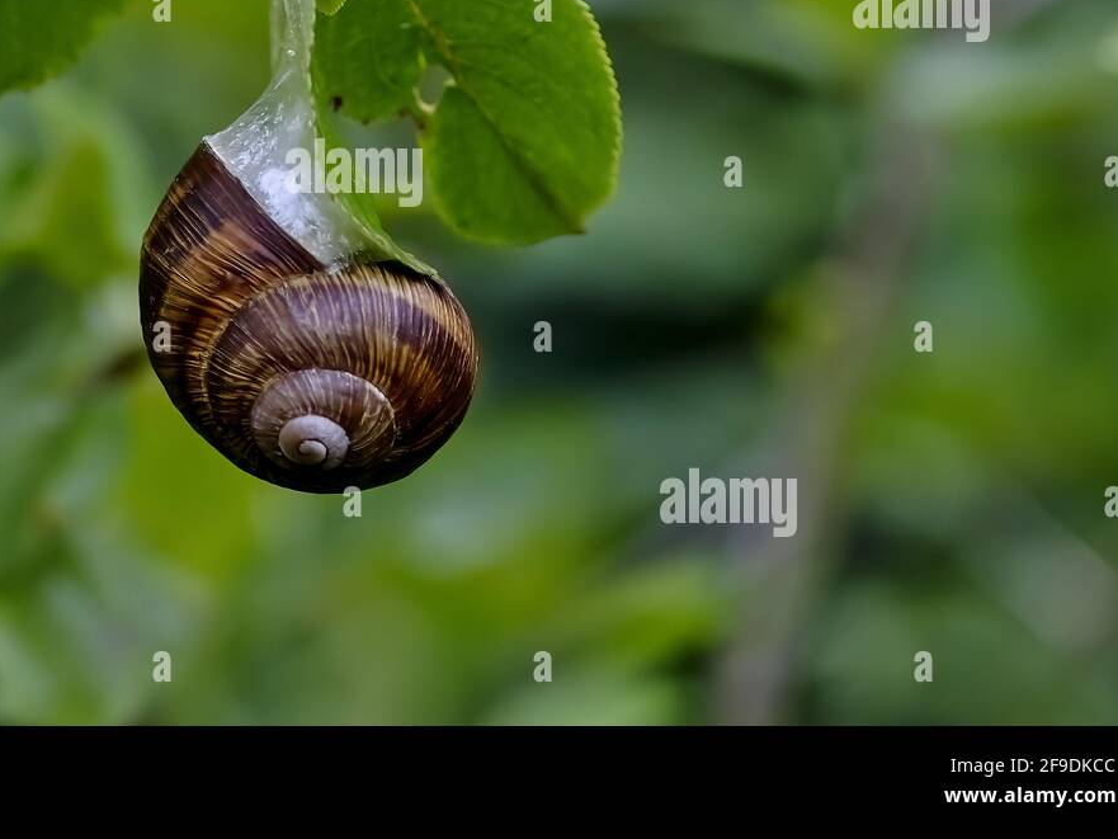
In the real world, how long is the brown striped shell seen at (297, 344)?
I'd put the brown striped shell seen at (297, 344) at 1.4 inches.

